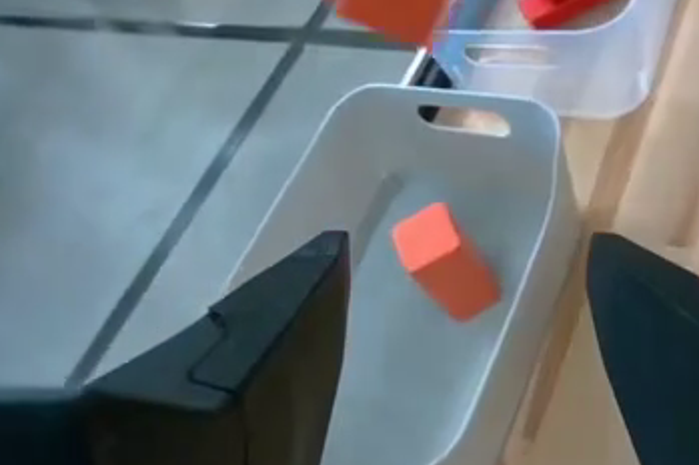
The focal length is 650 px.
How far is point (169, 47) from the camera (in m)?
2.492
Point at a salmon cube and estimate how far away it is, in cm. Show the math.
Location: (443, 261)
Edge pixels: (417, 284), (471, 246)
Apparent size = sqrt((471 - 417)^2 + (284 - 246)^2) = 66 px
Actual size: about 3.2 cm
Distance from the camera = focal length * actual size / apparent size = 650 * 3.2 / 66 = 31.5 cm
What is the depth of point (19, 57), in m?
3.030
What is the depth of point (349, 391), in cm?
34.4
